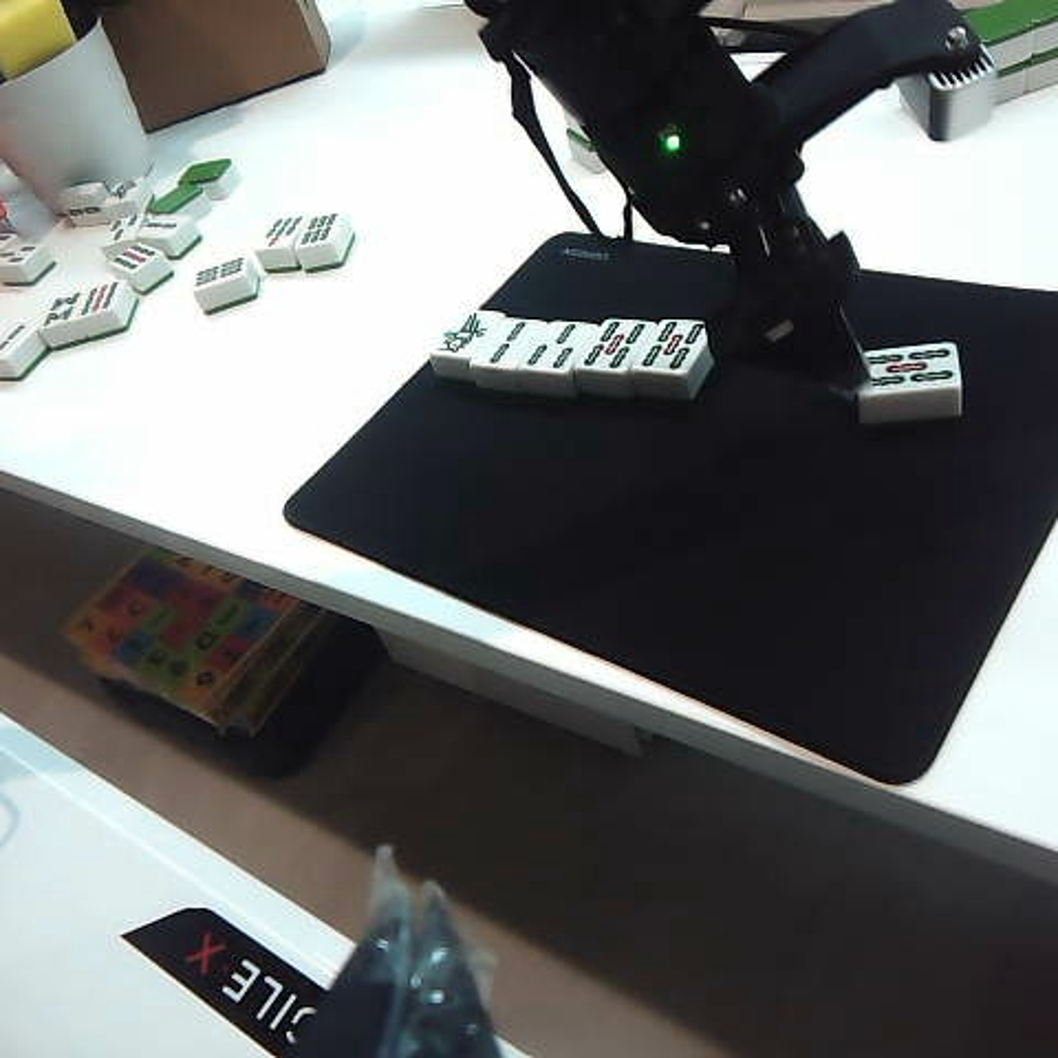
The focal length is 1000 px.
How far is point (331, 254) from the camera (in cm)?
74.7
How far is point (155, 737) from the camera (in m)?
1.510
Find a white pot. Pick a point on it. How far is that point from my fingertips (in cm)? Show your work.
Where the fingertips would meet: pixel (412, 916), depth ≈ 9.6 cm
White pot: pixel (60, 122), depth ≈ 91.6 cm
Ahead = object depth − fingertip depth = 91.6 − 9.6 = 82.0 cm
Right of the fingertips ≈ -39.7 cm
Down from the fingertips ≈ -40.4 cm
Straight-line distance = √(ahead² + right² + down²) = √(82.0² + (-39.7)² + (-40.4)²) = 99.7 cm
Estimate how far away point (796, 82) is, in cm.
38.4
